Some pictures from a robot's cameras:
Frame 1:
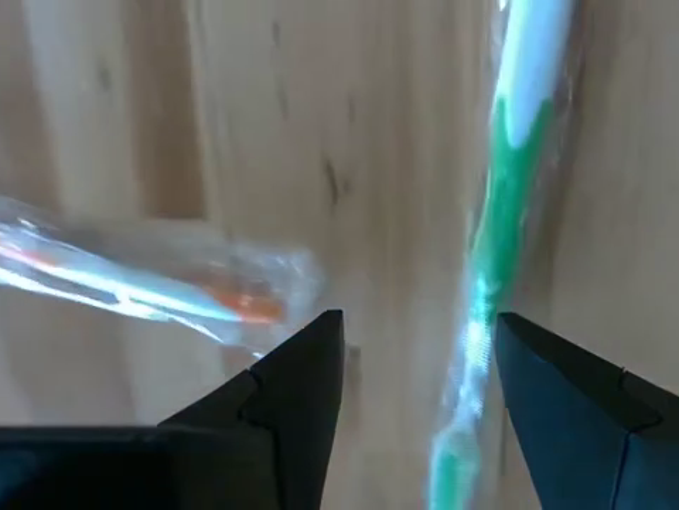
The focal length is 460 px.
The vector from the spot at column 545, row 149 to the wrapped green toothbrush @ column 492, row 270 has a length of 35mm.
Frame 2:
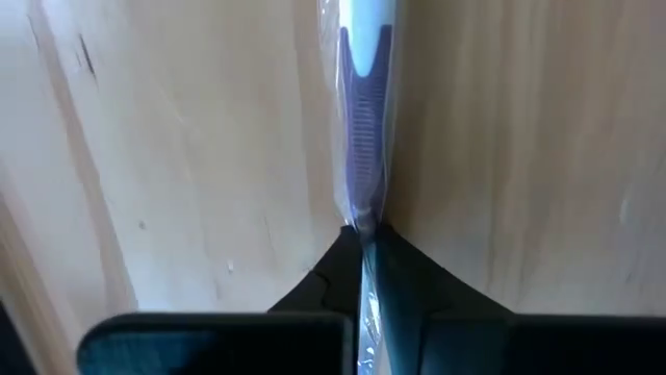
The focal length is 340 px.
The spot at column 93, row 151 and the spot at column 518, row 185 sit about 103mm from each other.
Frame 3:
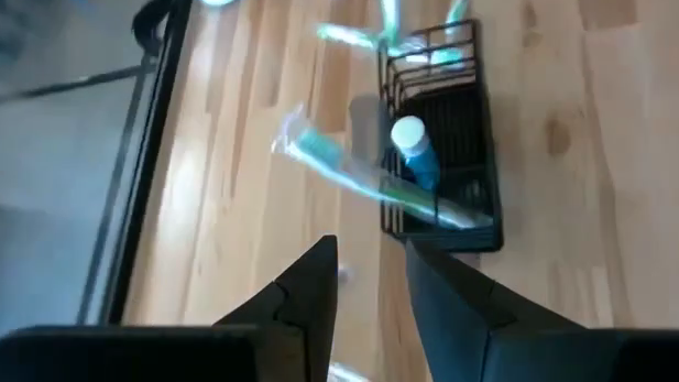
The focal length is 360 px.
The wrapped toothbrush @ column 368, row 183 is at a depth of 226mm.
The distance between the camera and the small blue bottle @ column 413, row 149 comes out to 248mm.
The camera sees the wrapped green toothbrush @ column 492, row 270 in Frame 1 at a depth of 125mm.
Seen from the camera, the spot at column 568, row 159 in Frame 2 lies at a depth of 65mm.
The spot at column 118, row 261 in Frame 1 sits 141mm from the camera.
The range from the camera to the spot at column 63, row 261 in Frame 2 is 109mm.
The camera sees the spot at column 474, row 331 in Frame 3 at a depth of 63mm.
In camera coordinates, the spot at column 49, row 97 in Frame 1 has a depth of 132mm.
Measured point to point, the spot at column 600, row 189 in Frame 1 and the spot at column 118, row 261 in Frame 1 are 140mm apart.
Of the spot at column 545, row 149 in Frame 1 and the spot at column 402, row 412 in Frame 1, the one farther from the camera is the spot at column 402, row 412 in Frame 1.
